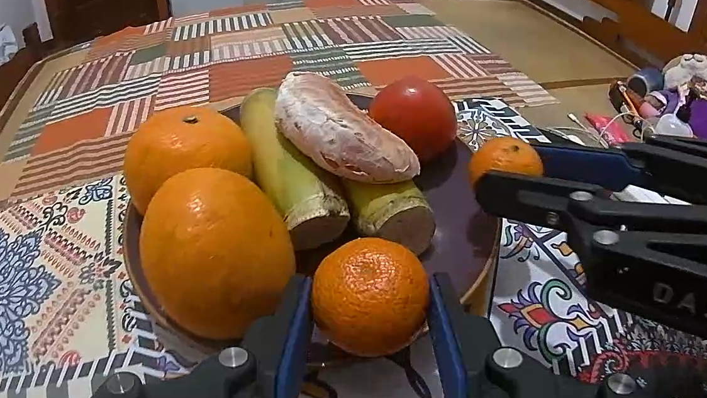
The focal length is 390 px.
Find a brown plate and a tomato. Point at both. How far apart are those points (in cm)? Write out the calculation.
Brown plate: at (464, 245), depth: about 17.7 cm
Tomato: at (411, 108), depth: about 20.3 cm
Offset in the image plane: about 7.2 cm
Depth offset = 20.3 - 17.7 = 2.6 cm
Distance = sqrt(offset in the image plane^2 + depth offset^2) = sqrt(7.2^2 + 2.6^2) = 7.7 cm
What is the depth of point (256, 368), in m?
0.076
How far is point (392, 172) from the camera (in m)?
0.161
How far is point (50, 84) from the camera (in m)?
0.721
